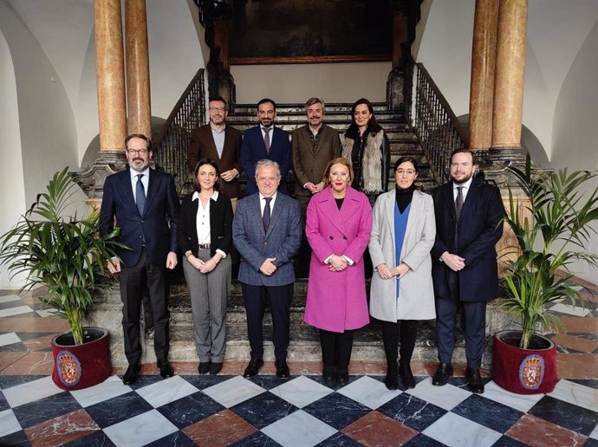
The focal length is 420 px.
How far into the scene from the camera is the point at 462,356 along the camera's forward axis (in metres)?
3.33

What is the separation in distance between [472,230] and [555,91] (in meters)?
5.79

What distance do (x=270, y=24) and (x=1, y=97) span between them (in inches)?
217

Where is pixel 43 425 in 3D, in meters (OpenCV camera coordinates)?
(-1.52, 1.20, 2.50)

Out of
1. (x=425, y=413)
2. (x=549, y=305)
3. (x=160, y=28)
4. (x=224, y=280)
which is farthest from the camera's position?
(x=160, y=28)

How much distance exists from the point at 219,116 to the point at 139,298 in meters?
1.69

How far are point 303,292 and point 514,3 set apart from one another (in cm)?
324

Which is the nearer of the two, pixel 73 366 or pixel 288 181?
pixel 73 366

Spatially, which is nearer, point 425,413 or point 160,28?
point 425,413

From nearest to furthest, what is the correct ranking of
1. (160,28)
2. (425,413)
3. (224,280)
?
(425,413) < (224,280) < (160,28)

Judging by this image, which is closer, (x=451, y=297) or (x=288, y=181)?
(x=451, y=297)

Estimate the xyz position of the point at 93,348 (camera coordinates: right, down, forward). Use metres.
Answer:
(-1.45, 0.88, 2.96)

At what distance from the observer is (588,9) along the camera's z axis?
5.97 metres

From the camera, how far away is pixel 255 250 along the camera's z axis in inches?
116

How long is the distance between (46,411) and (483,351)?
9.72 feet

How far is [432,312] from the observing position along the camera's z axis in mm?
2791

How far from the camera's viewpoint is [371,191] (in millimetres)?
3387

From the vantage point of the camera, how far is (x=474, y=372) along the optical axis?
115 inches

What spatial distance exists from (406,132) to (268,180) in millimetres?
4126

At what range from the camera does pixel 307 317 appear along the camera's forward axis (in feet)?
9.66

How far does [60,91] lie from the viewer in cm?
683

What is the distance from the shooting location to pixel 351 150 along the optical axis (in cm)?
345

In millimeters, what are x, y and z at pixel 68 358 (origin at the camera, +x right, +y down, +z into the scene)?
(-1581, 926, 2891)
